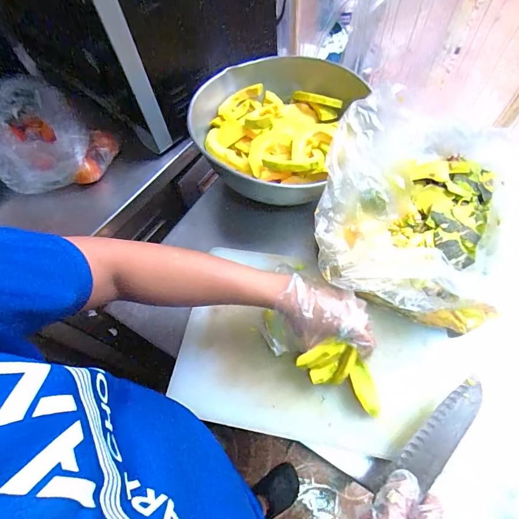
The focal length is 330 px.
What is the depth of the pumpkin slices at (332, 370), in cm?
40.8
